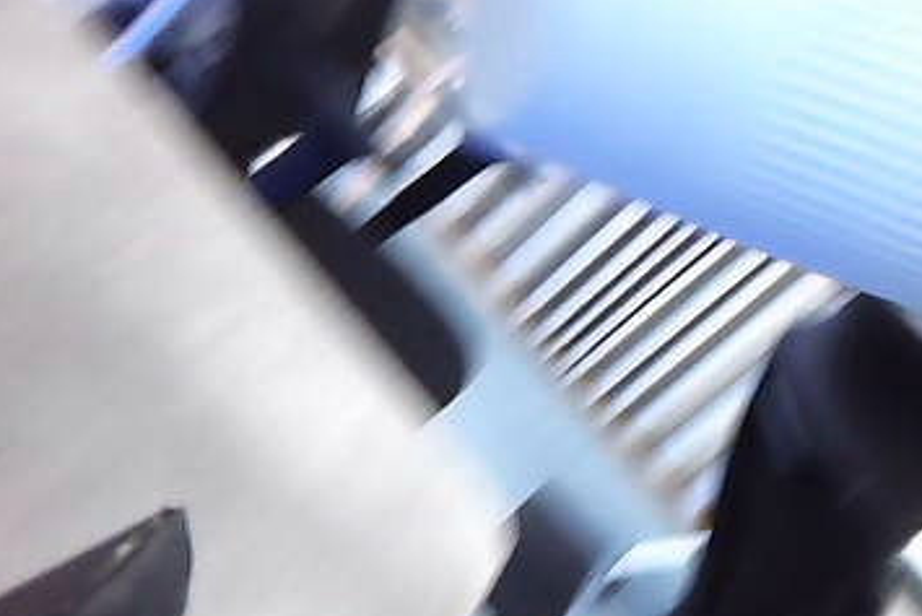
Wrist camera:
1. Looking at the image, is the carried cup at (829, 68) situated on the gripper's left or right?
right
2. Estimate depth: the carried cup at (829, 68). [cm]
21
3. Up or down, and how much, to bring the fingers in line with the carried cup at (829, 68) in the wrist camera picture? [cm] Count down as positive.
-4
